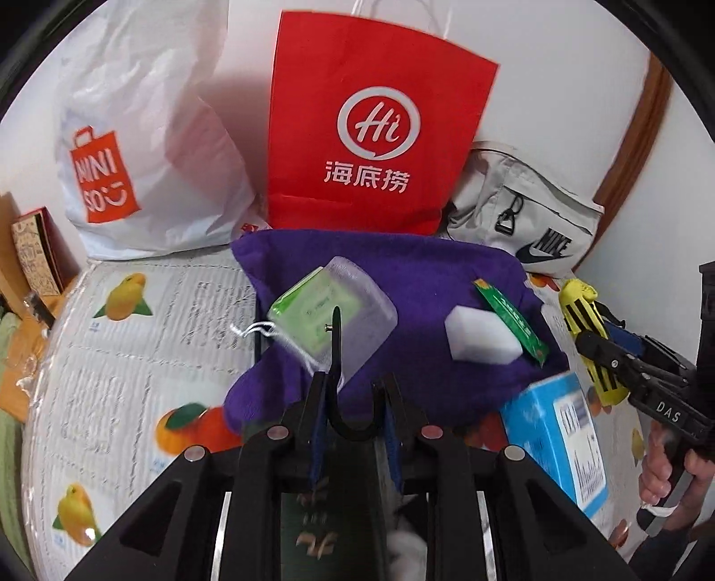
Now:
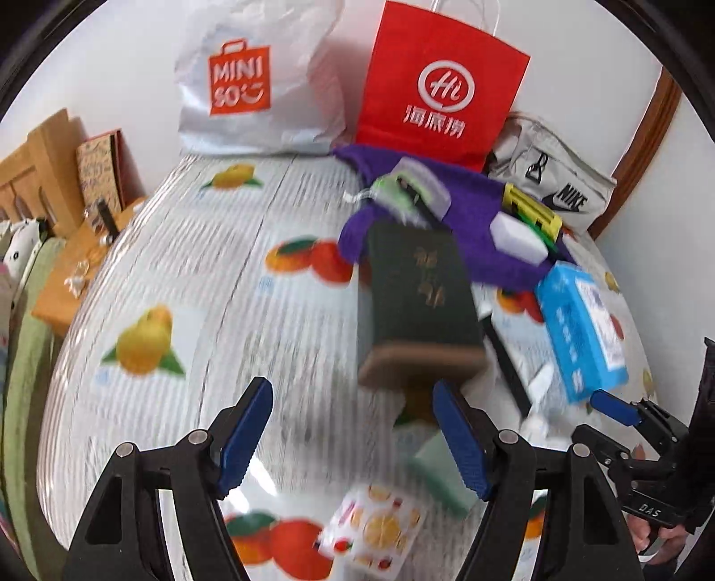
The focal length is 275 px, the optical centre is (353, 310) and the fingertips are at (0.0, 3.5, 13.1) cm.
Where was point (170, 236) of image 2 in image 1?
[71, 392]
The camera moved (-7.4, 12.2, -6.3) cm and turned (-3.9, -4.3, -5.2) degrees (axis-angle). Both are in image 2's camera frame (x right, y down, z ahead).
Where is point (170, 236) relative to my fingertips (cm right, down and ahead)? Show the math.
In image 1: (71, 392)
Lens distortion: too large to triangulate
Depth ≈ 23.7 cm
Right of the camera ≈ -19.4 cm
Down from the camera ≈ -7.9 cm
From the fingertips = (right, down, depth) - fingertips = (-19.4, -7.9, 23.7) - (0.0, 3.5, 13.1) = (-19.4, -11.4, 10.6) cm
Would closing now pinch that exact spot? no
